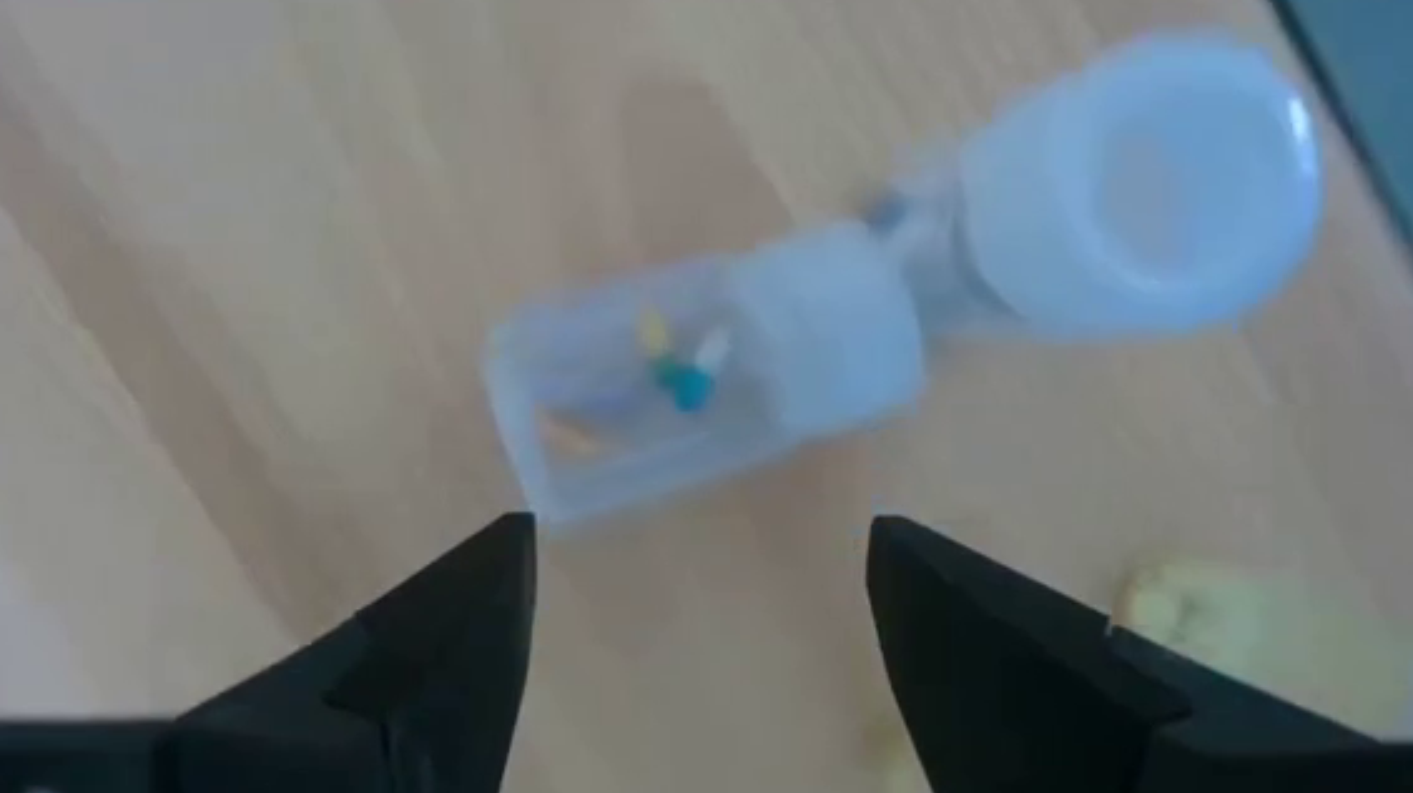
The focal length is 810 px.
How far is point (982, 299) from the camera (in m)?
0.124
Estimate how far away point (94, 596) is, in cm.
19.4
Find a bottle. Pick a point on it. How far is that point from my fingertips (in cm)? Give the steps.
Where the fingertips would meet: at (699, 547), depth ≈ 10.9 cm
Bottle: at (1113, 222), depth ≈ 9.1 cm
Ahead = object depth − fingertip depth = 9.1 − 10.9 = -1.8 cm
Right of the fingertips ≈ 4.5 cm
Down from the fingertips ≈ -4.0 cm
Total distance = √(ahead² + right² + down²) = √((-1.8)² + 4.5² + (-4.0)²) = 6.3 cm
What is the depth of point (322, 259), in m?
0.145
